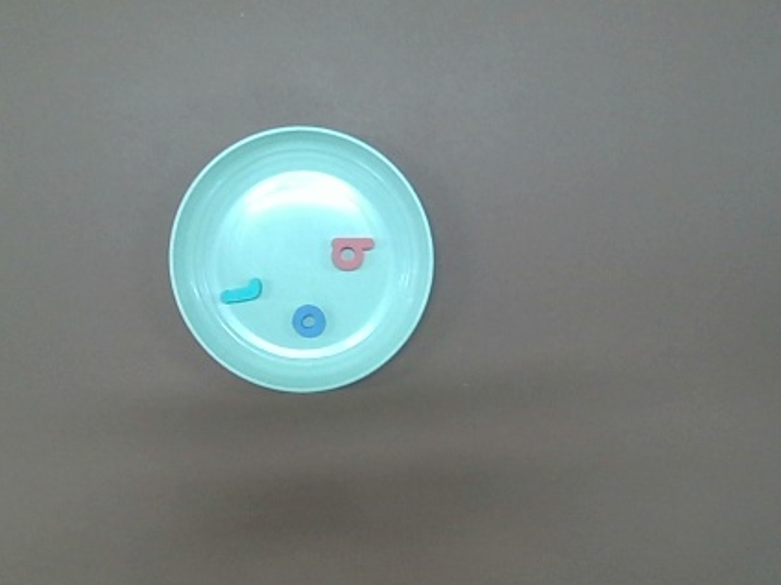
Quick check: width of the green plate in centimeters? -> 19.9 centimeters
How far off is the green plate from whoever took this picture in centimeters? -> 54.8 centimeters
